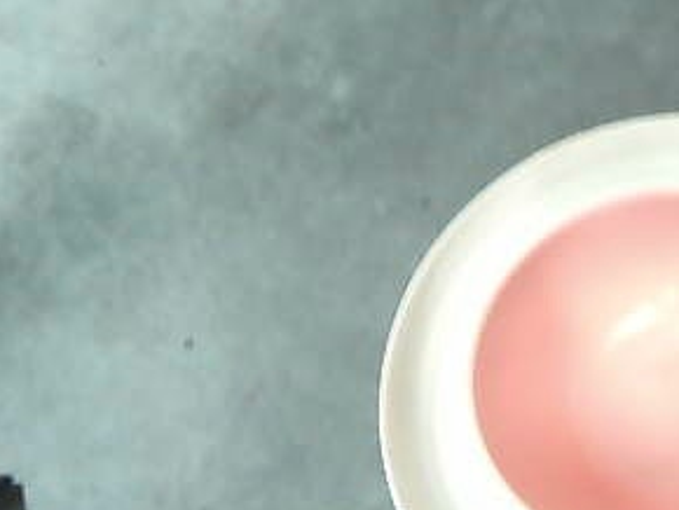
which is deeper the point at (387,267) or the point at (464,473)
(A) the point at (387,267)
(B) the point at (464,473)
A
The point at (551,57) from the point at (633,349), distance?
(A) 137 mm
(B) 285 mm
A
Work out how far the point at (73,342) is from the camera's viewpoint.
(A) 242 mm
(B) 496 mm
(C) 2087 mm
(D) 1018 mm
B
Given the point at (645,139) and the point at (162,181), return the one closer to the camera.
(A) the point at (162,181)
(B) the point at (645,139)
B
